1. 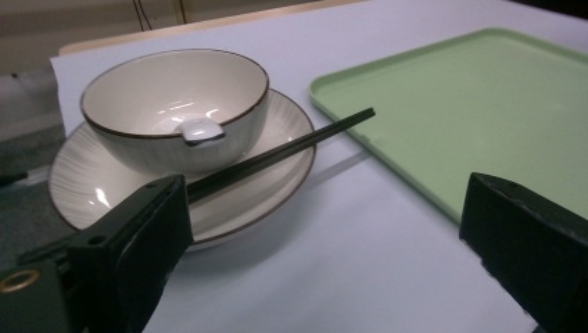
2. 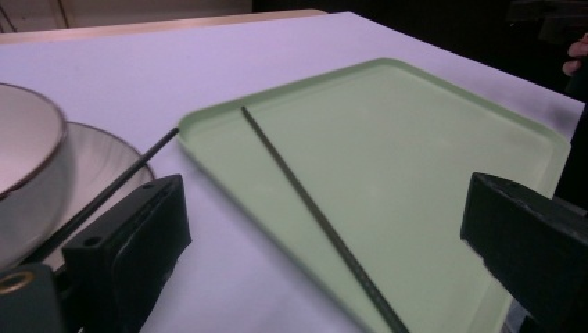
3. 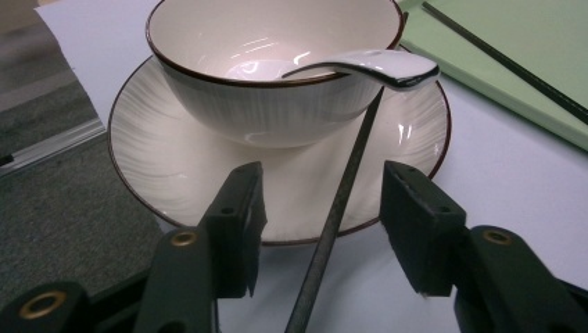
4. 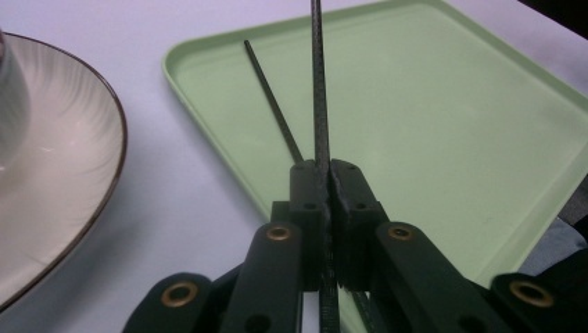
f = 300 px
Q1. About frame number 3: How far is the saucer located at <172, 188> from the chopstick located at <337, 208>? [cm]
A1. 8.4 cm

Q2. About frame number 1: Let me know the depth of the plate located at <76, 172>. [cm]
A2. 21.0 cm

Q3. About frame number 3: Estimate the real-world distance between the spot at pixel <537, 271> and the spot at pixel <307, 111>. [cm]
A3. 8.2 cm

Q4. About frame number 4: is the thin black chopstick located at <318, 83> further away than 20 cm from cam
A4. No

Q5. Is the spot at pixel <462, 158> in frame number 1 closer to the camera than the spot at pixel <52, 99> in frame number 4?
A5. No

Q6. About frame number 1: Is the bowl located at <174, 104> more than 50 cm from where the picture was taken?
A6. No

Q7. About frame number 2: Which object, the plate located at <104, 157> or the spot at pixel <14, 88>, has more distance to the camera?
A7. The plate located at <104, 157>

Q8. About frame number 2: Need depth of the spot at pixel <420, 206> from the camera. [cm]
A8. 23.8 cm

